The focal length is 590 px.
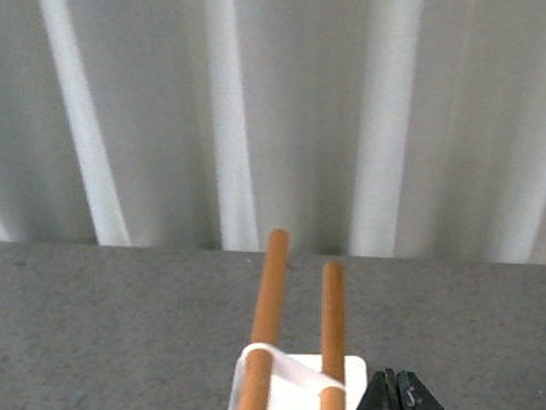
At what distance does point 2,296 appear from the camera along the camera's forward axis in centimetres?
58.3

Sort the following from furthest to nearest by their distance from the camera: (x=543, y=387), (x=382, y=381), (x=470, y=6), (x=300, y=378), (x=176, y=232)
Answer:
(x=176, y=232) > (x=470, y=6) > (x=543, y=387) > (x=300, y=378) > (x=382, y=381)

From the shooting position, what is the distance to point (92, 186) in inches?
24.61

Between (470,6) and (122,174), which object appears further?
(122,174)

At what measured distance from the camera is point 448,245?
650mm

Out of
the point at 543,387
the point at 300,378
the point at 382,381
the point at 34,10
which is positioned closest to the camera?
the point at 382,381

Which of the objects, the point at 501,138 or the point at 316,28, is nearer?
the point at 316,28

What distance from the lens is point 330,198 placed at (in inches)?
25.15

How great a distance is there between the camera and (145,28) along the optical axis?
0.56m

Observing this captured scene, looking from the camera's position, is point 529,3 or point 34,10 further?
point 34,10

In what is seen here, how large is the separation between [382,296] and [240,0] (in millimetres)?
298

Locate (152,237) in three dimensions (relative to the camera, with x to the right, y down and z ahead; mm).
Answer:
(-131, 38, 662)

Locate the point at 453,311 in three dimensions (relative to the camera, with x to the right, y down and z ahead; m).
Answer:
(0.175, 0.103, 0.548)

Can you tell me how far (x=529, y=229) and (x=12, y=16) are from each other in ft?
1.80

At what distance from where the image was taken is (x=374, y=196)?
607 millimetres

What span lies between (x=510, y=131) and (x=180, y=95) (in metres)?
0.33

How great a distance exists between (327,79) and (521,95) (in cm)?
19.0

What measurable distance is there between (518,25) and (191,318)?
40.3 cm

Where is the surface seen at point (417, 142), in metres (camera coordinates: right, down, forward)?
(0.141, -0.060, 0.567)

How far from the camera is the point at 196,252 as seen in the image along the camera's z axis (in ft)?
2.14

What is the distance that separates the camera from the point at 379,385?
8.8cm

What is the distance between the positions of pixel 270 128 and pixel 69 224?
28.5 centimetres

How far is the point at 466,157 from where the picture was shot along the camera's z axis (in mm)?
596
